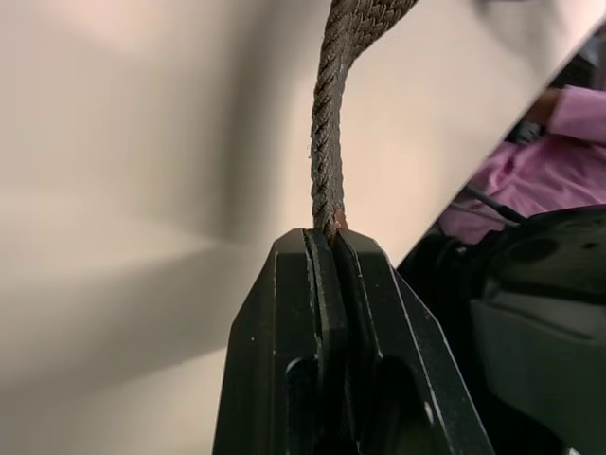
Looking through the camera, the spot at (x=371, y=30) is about 107 mm away.
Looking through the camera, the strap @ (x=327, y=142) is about 88 mm away.
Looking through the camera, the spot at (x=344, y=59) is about 94 mm away.
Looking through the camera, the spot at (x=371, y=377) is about 57 mm away.
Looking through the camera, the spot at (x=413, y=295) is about 68 mm away.
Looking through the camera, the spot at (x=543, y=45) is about 316 mm away.
